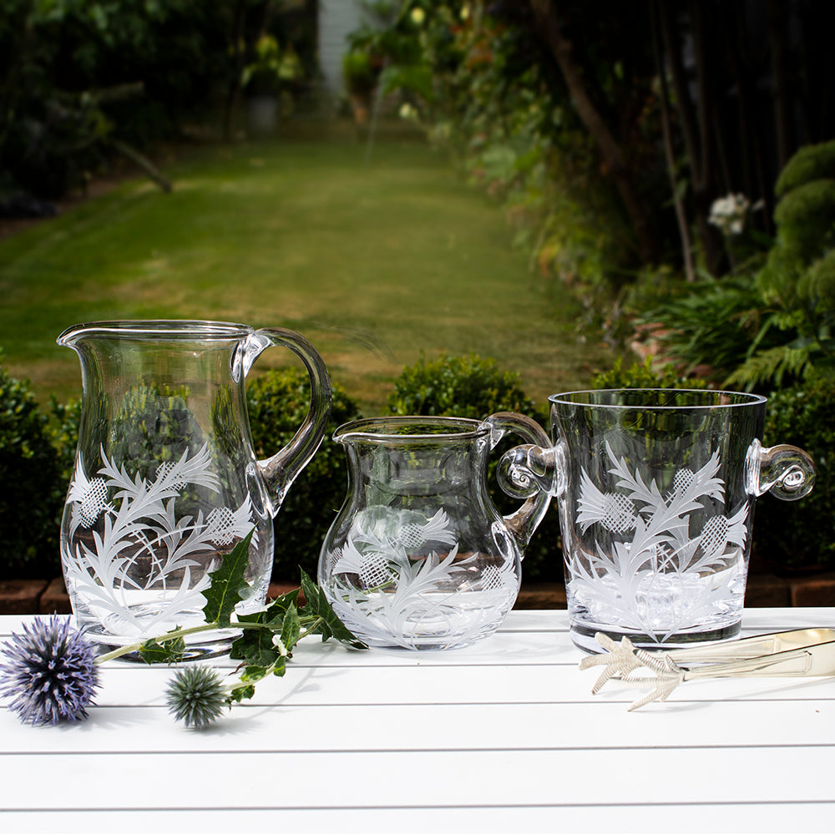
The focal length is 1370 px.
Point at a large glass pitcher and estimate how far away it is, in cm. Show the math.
Position in the image: (173, 471)
Edges: (130, 641), (208, 323)
Size in the image = sqrt((208 - 130)^2 + (641 - 323)^2) = 327 px
Physical size: about 22.1 cm
Depth = focal length * physical size / size in the image = 1370 * 22.1 / 327 = 92.6 cm
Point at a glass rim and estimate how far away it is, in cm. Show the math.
Position in the image: (668, 392)
Edges: (548, 398), (766, 398)
Size in the image = 766 - 548 = 218 px
Physical size: about 15.3 cm
Depth = focal length * physical size / size in the image = 1370 * 15.3 / 218 = 96.2 cm
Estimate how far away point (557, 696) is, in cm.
84.9
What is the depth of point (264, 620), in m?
0.90
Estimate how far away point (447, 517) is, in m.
0.92
